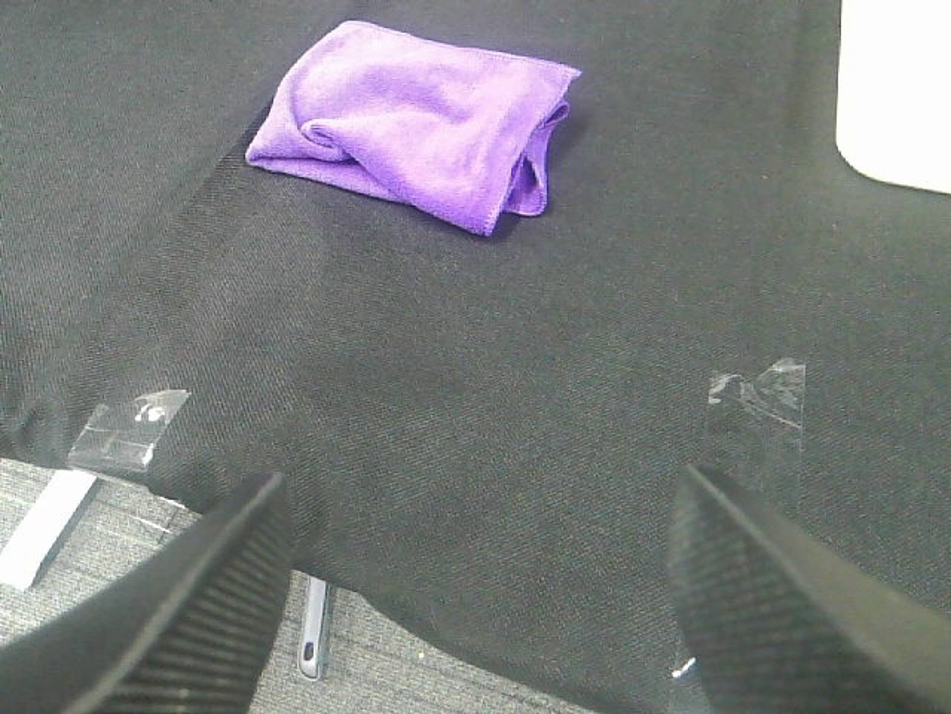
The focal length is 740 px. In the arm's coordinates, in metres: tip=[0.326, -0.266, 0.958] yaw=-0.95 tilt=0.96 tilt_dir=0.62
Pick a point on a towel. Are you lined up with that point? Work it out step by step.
Towel: pixel (418, 125)
Spot straight below the gripper: (463, 713)
Gap right in the picture ≈ -0.027 m
Gap up in the picture ≈ 0.329 m
Picture right, in the arm's axes = (cos(yaw), sin(yaw)) = (cos(-0.95), sin(-0.95)) = (0.582, -0.813)
Picture up, in the arm's axes = (-sin(yaw), cos(yaw)) = (0.813, 0.582)
Move = gap right · picture right + gap up · picture up = -0.027 · (0.582, -0.813) + 0.329 · (0.813, 0.582) = (0.252, 0.213) m
New position = tip + move = (0.326, -0.266) + (0.252, 0.213) = (0.578, -0.053) m
Distance to move = √(0.252² + 0.213²) = 0.330 m
Lined up (within 0.02 m)? 0.330 ≥ 0.02, so no
